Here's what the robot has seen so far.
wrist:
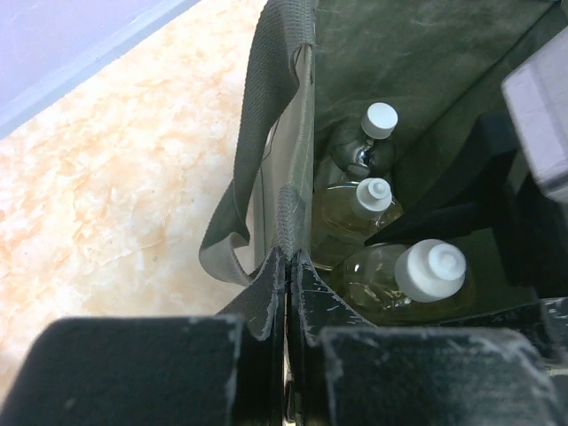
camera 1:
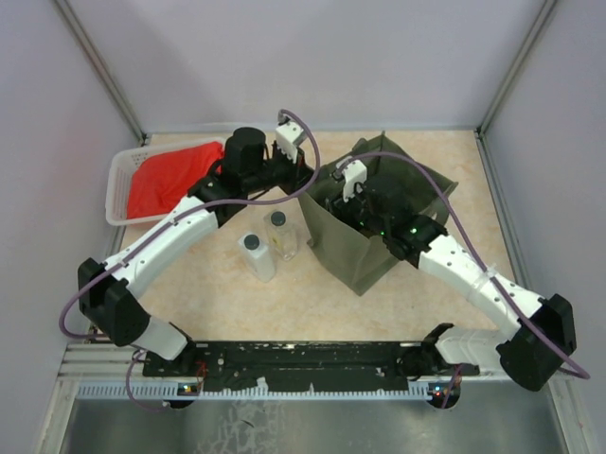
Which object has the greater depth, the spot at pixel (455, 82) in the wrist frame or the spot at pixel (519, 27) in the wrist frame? The spot at pixel (455, 82) in the wrist frame.
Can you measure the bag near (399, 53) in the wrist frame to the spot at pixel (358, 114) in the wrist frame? About 7.6 centimeters.
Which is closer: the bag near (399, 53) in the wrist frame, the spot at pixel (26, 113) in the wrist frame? The bag near (399, 53) in the wrist frame.
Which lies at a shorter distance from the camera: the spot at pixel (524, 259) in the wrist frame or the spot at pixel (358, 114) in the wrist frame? The spot at pixel (524, 259) in the wrist frame.
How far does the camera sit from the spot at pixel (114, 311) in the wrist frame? About 38.5 centimeters.
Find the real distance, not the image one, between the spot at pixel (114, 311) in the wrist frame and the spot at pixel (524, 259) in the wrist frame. About 38.9 centimeters.
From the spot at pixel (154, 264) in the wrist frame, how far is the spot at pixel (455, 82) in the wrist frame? About 37.7 centimeters.
